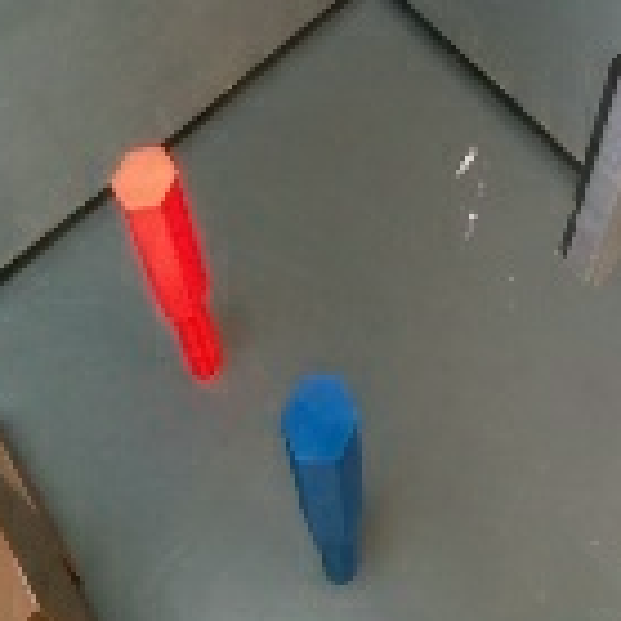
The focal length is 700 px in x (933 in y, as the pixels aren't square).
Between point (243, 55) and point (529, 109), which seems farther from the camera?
point (243, 55)

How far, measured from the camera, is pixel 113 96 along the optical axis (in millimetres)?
367

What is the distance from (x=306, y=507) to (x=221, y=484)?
8.9 cm

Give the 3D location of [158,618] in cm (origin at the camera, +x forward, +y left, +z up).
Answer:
(28.9, 5.8, -8.9)

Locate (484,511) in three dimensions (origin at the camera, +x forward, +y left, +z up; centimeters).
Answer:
(29.1, -7.3, -6.2)

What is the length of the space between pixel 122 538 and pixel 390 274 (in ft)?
0.48

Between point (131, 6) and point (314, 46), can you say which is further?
point (314, 46)

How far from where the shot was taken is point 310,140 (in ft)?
1.25

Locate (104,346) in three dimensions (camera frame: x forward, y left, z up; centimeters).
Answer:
(34.1, 9.4, -1.2)

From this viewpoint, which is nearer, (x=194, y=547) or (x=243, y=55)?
(x=194, y=547)

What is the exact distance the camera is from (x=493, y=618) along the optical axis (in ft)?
0.90

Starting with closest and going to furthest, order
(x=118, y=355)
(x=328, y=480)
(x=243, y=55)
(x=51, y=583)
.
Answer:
(x=328, y=480) < (x=51, y=583) < (x=118, y=355) < (x=243, y=55)

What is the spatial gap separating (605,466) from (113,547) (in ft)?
0.68

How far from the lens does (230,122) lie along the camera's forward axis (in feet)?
1.29

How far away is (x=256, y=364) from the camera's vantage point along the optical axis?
1.081 ft

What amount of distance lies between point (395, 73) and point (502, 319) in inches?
5.30

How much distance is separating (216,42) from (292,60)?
4.6 centimetres

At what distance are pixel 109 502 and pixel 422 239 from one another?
168 mm

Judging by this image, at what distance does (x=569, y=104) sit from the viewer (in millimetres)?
353

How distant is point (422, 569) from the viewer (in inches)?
11.19

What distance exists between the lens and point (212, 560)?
0.29 meters

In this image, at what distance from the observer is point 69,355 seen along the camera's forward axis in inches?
13.43

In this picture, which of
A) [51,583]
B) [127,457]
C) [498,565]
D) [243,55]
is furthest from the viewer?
[243,55]
